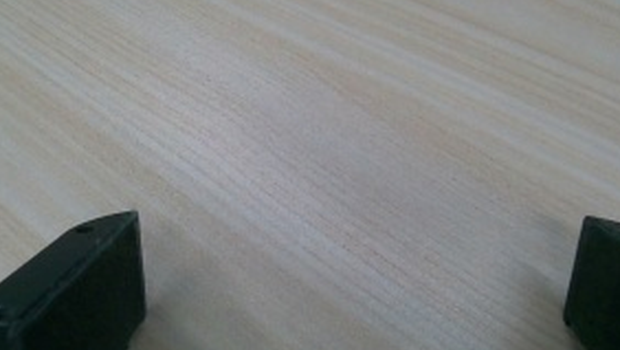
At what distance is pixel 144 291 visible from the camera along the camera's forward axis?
0.10 meters

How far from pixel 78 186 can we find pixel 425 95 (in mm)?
91

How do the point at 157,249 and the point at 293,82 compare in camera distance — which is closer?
the point at 157,249

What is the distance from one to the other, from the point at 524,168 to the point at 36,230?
0.384 feet

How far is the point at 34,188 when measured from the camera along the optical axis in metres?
0.11

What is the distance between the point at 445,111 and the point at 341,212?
0.133ft

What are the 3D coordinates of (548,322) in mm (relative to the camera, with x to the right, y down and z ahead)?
(50, 31, 99)

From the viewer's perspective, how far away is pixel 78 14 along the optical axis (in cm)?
14.4

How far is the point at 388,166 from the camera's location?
4.64 inches

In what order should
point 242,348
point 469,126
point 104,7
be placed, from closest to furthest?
point 242,348 < point 469,126 < point 104,7

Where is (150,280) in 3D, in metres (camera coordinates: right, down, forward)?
(-0.035, 0.023, 0.103)

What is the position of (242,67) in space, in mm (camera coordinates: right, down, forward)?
(-19, -30, 134)

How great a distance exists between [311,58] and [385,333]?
0.253 ft

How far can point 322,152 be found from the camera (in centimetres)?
12.0

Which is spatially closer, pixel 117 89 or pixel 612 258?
pixel 612 258

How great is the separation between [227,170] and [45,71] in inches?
2.44

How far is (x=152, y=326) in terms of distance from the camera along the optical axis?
0.322ft

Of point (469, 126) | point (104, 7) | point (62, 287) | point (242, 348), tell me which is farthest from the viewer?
point (104, 7)

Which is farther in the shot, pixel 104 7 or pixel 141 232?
pixel 104 7

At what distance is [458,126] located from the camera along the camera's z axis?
0.12m

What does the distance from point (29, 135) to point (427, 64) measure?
0.352 feet

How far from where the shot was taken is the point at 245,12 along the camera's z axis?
0.14 m

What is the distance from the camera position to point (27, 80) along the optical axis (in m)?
0.13
